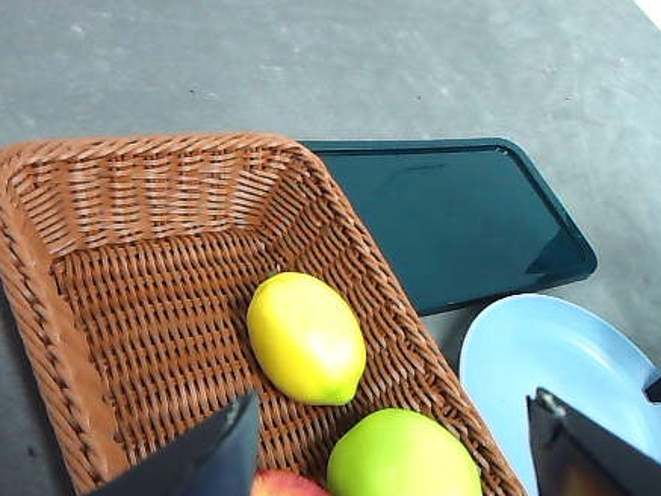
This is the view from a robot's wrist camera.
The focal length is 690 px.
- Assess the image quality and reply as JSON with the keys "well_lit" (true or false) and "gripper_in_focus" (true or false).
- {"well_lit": true, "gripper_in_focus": false}
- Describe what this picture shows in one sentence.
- A brown wicker basket holding a lemon, a round green fruit and a partly visible red item sits on a grey surface beside a dark teal tray and a light blue dish, with dark gripper fingers at the bottom.
- How far does the camera sit from the green apple at column 410, row 495? Roughly is fine.
- 30 cm
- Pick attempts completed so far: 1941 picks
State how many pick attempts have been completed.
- 1941 picks
- Is the yellow lemon at column 306, row 339 more than 47 cm from where the picture was taken?
- no
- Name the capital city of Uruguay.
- The capital of Uruguay is Montevideo.
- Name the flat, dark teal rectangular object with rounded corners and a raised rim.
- A tray
- Relative to the camera, is the brown wicker basket at column 129, row 200 nearer than the point at column 360, row 15?
- yes
